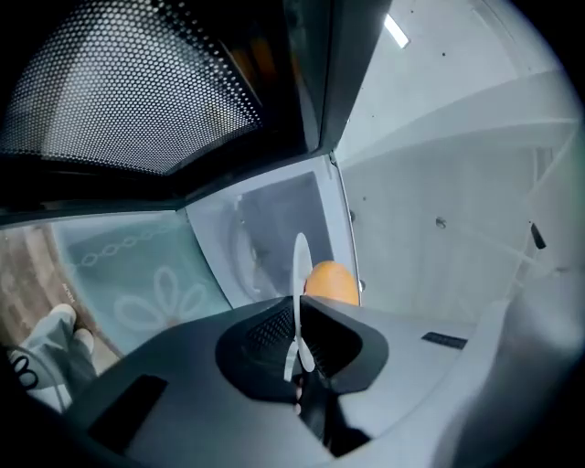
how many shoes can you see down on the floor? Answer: two
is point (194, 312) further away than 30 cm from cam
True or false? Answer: False
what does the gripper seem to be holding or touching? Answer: a rounded orange object
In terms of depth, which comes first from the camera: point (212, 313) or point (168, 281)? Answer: Point (168, 281)
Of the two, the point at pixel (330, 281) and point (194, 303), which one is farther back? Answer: Point (194, 303)
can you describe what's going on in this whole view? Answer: it's a wide, fisheye view of a microwave with its dark mesh door swung open and a pale grey interior. a rounded orange object is at the tip of the gripper, in front of the opening. off to one side there's a pale teal surface with a flower pattern, and someone's feet on a wood-look floor.
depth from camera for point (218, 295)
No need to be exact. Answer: About 19 cm
